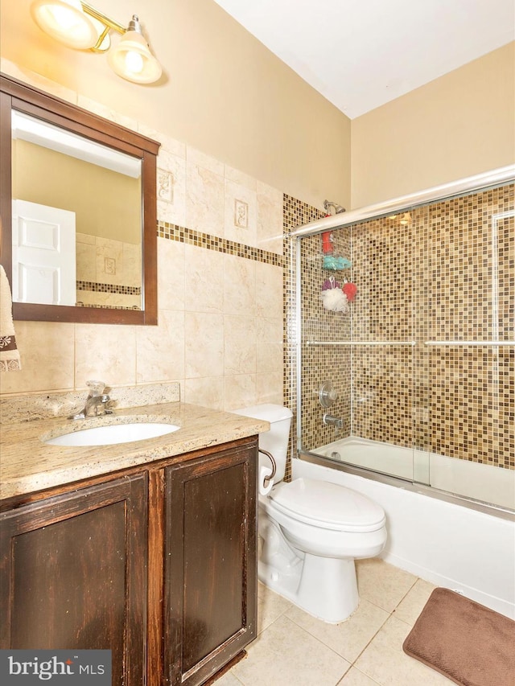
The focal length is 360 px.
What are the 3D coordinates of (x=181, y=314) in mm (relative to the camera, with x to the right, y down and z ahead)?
(-349, -133, 1634)

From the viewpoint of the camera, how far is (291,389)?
7.41 feet

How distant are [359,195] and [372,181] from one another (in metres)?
0.13

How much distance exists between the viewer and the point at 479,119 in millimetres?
2154

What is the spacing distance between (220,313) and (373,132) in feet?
6.45

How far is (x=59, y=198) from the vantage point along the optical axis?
1.28 metres

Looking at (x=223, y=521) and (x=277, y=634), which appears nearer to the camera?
(x=223, y=521)

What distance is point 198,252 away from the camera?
5.59 ft

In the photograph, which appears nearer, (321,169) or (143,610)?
(143,610)

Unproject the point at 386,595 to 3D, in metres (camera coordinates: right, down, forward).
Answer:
(0.59, 1.16, 1.64)

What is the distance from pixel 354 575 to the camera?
1.57 metres

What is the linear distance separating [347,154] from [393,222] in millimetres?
994

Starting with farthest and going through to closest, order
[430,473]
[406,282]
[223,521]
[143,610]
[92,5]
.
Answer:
[406,282], [430,473], [92,5], [223,521], [143,610]

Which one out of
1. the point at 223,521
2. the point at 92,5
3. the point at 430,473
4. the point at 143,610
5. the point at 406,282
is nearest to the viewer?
the point at 143,610

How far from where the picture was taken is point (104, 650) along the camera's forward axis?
86cm

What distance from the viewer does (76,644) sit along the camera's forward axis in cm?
82

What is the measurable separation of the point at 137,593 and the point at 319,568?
0.90 metres

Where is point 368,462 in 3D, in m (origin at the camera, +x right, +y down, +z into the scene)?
(0.67, 0.72, 2.16)

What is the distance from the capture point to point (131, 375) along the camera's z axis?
57.2 inches

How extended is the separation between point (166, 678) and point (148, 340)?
1.10 m

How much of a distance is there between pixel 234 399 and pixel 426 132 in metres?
2.17

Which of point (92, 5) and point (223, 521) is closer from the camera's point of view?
point (223, 521)

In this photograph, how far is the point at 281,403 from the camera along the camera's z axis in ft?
7.13
